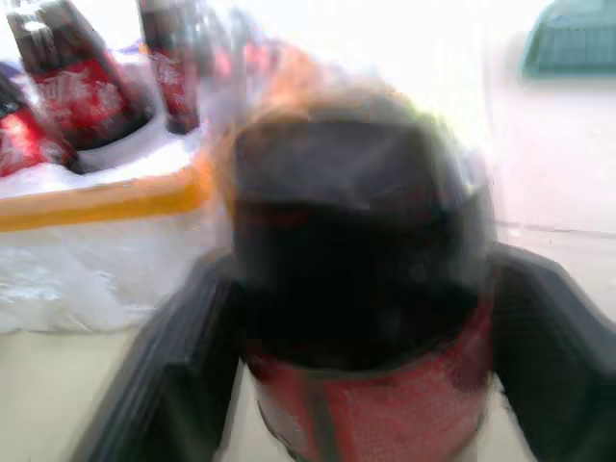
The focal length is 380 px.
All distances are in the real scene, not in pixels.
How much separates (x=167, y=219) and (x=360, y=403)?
104mm

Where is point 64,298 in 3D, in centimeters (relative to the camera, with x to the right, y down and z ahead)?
(-12.2, 3.5, 19.1)

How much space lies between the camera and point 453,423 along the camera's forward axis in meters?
0.07

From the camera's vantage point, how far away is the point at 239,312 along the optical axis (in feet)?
0.24

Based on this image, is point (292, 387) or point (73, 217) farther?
point (73, 217)

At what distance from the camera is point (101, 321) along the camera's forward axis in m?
0.20

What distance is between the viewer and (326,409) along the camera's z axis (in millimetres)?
66

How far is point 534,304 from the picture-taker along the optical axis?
0.214ft

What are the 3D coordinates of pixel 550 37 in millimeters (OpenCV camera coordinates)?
(216, -170, 331)

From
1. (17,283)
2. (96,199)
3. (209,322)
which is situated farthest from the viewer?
(17,283)

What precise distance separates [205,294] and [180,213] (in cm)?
7.8

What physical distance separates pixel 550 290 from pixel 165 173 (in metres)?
0.12

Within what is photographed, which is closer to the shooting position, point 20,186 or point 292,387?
point 292,387

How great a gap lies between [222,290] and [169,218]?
0.08 meters

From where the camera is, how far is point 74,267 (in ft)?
0.57

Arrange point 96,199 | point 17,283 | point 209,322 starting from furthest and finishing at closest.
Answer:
point 17,283 > point 96,199 > point 209,322

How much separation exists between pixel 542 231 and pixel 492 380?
0.563 ft

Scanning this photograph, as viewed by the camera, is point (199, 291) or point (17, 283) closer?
point (199, 291)

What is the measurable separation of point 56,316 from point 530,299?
0.22 m

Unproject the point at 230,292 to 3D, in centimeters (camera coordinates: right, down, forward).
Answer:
(-1.4, 1.1, 7.0)

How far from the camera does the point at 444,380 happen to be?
0.213ft

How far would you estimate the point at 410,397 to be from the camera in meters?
0.06

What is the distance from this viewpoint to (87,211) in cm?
14.4
